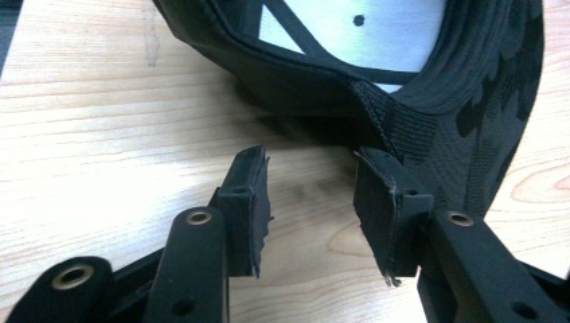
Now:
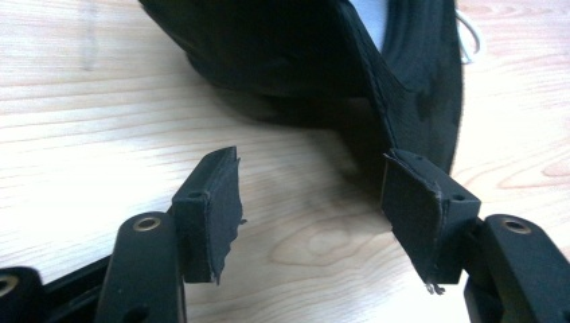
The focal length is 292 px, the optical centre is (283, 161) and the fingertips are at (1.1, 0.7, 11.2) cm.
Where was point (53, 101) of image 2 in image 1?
[123, 94]
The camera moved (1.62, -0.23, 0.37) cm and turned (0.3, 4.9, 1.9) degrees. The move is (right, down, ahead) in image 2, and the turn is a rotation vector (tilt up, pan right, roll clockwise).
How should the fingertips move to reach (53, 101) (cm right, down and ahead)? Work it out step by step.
Same point in image 1: (123, 94)
Lens distortion: small
Without the rotation = (123, 94) rotated by (-0.3, -4.9, -1.9) degrees = (87, 98)
Disparity in x = 87 - 53 = 34 px
Pixels from centre = 87 - 283 = -196 px
Depth = (focal length × move right - pixels from centre × move ahead) / disparity = (292 × 1.62 - (-196) × 0.37) / 34 = (473.04 - (-72.52)) / 34 = 545.56 / 34 = 16.0 cm
Right of the camera ≈ -12.8 cm
Down from the camera ≈ -3.3 cm
Offset = (right, down, depth) - fingertips = (-12.8, -3.3, 16.0) - (1.1, 0.7, 11.2) = (-13.9, -4.0, 4.8) cm
Between the fingers? no
